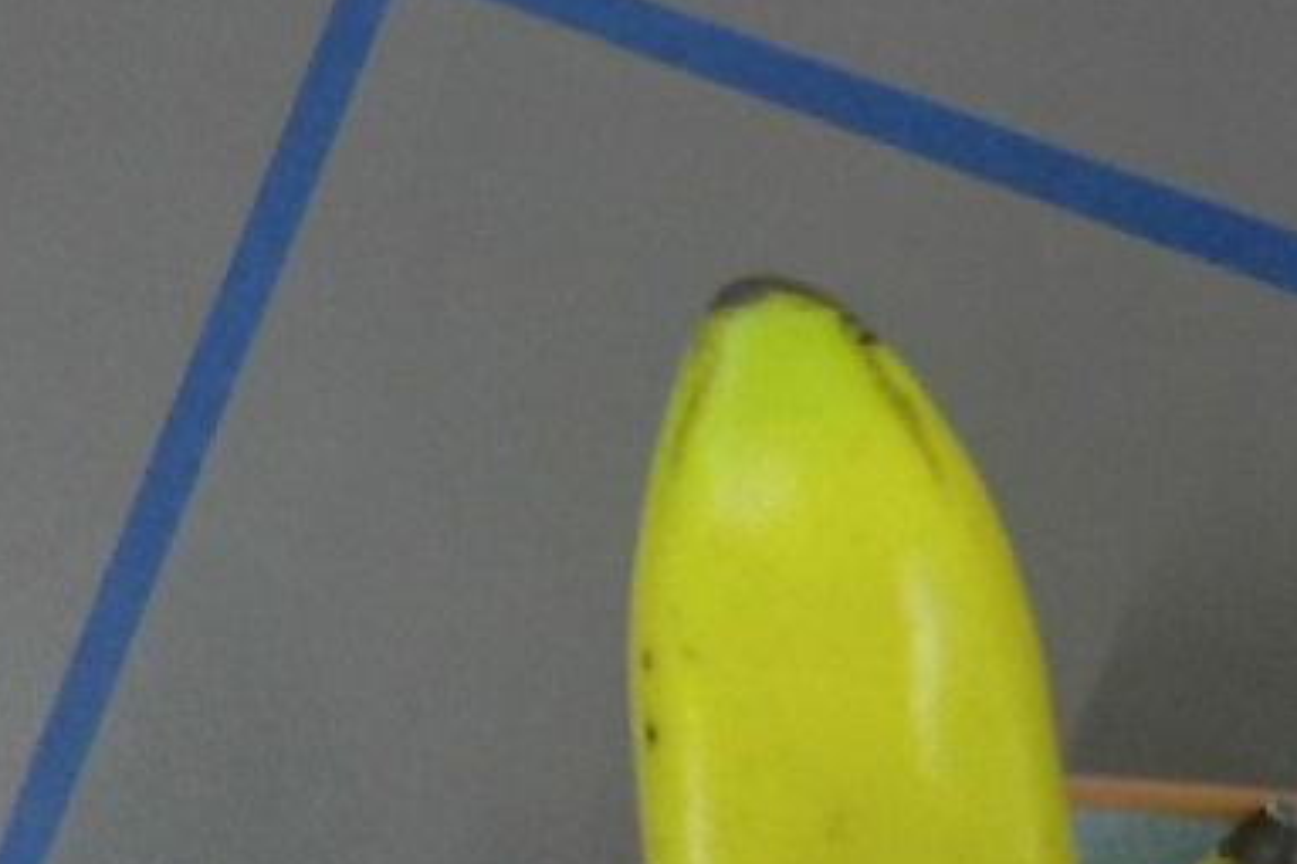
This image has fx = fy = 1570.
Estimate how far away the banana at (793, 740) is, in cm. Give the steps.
True size: about 3.6 cm
Endpoints: (634, 755), (1052, 717)
Apparent size = sqrt((1052 - 634)^2 + (755 - 717)^2) = 420 px
Depth = focal length * true size / apparent size = 1570 * 3.6 / 420 = 13.5 cm
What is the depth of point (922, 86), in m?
0.279
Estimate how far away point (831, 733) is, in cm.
12.8
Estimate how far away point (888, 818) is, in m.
0.127
